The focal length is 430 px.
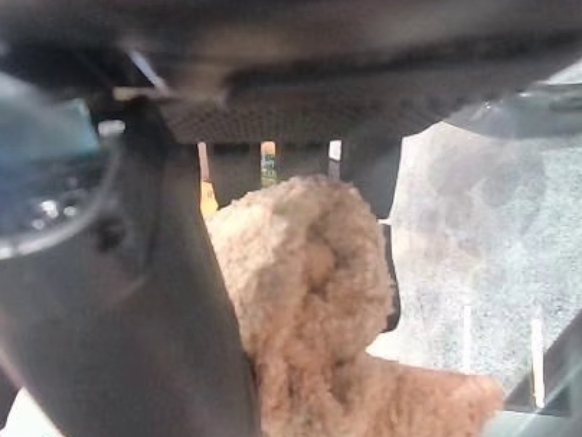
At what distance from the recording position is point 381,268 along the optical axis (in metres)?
0.087

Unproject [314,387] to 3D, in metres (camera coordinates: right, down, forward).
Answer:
(0.005, 0.032, 0.080)

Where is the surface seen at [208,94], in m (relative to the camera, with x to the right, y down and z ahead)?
(-0.011, -0.016, 0.057)

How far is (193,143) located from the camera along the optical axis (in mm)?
68

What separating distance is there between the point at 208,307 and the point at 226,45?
0.118ft

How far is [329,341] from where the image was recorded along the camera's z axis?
0.082 meters

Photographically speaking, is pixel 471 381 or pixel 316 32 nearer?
pixel 316 32

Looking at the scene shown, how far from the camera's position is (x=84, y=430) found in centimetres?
6.2

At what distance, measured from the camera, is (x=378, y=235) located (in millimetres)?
90

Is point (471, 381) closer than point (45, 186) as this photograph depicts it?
No

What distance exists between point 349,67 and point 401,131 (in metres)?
0.023

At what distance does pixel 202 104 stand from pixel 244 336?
0.137ft

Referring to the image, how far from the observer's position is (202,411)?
0.068 metres

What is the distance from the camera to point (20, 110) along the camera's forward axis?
48 mm

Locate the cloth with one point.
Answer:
(326, 320)

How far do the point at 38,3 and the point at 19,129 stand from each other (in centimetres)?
1.3

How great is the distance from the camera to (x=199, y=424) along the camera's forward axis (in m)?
0.069
